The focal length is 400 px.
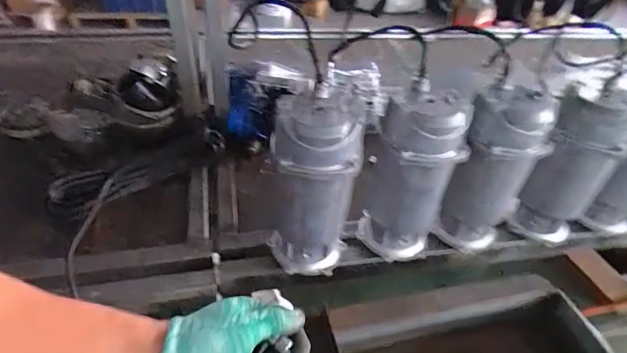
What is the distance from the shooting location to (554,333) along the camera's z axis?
2.204ft

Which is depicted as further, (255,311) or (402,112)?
(402,112)

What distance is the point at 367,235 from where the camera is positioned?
0.769m

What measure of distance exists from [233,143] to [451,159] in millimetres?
547

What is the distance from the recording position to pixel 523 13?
2.973 ft

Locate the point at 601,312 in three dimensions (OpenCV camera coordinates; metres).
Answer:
(1.155, 0.544, 1.623)

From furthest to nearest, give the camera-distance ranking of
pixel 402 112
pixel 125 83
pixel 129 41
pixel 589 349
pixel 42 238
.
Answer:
pixel 129 41 → pixel 125 83 → pixel 42 238 → pixel 589 349 → pixel 402 112

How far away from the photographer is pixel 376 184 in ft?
2.166

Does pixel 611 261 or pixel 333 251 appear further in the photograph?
pixel 611 261

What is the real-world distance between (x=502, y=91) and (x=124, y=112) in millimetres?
764

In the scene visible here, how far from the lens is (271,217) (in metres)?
0.859

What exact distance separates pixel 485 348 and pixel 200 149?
0.688 metres

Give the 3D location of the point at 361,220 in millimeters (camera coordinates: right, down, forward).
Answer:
(95, 88, 802)

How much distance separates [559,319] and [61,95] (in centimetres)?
118.7

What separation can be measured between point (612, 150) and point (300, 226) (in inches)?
20.45

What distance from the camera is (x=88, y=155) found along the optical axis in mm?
907

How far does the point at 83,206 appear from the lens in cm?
76.3

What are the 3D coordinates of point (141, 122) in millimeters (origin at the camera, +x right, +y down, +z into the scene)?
(-382, -120, 897)

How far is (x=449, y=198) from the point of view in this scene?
0.693m

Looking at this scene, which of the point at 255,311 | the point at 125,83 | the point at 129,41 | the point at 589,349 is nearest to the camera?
the point at 255,311

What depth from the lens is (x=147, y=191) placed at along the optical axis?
835 millimetres

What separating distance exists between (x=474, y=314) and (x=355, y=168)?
0.369m

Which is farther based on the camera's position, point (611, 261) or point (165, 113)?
point (611, 261)
